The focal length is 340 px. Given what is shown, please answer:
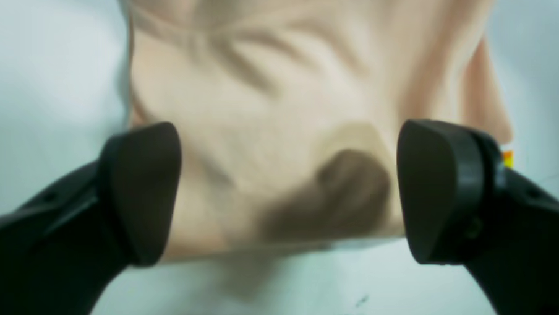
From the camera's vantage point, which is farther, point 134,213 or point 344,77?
point 344,77

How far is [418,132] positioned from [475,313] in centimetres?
11.3

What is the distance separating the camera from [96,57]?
0.551ft

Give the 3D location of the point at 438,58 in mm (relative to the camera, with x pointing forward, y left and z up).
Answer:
(150, -73, 45)

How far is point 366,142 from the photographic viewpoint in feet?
0.495

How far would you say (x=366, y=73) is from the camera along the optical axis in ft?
0.511

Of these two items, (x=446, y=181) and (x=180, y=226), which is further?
(x=180, y=226)

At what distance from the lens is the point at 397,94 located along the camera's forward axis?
155 mm

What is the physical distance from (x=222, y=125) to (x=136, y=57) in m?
0.054

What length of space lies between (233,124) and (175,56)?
4.4 cm

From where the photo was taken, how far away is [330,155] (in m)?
0.150

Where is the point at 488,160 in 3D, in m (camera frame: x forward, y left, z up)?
(0.068, -0.044, -0.001)

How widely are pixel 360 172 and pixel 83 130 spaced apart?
13.2 centimetres

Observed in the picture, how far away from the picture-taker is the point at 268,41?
6.14 inches

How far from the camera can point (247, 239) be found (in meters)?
0.154

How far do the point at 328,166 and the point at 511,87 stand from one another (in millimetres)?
99

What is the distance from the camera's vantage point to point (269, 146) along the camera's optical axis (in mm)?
153

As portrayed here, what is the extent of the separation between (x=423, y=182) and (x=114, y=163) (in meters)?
0.072

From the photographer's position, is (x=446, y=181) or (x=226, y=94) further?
(x=226, y=94)

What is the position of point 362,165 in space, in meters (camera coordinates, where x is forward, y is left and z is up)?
(0.148, -0.037, -0.004)

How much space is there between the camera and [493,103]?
0.153 m
